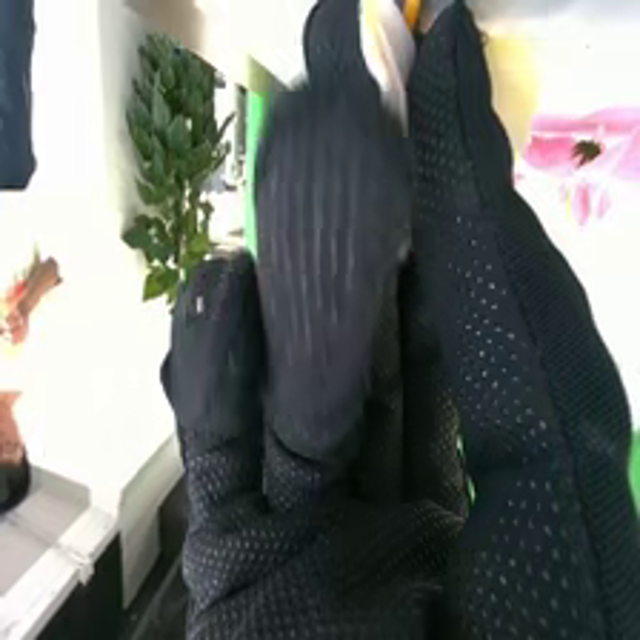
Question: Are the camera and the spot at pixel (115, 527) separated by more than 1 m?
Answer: yes

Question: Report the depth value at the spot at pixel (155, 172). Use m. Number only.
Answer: 1.95

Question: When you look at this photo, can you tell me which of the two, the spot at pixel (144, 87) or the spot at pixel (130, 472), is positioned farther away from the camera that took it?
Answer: spot at pixel (130, 472)

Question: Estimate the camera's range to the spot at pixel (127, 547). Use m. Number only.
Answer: 2.40

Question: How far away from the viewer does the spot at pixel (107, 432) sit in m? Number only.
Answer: 2.23

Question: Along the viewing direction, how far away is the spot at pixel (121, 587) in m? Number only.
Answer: 2.39

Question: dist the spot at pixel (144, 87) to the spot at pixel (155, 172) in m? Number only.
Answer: 0.29

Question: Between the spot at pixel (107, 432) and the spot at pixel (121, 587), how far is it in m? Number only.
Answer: 0.70

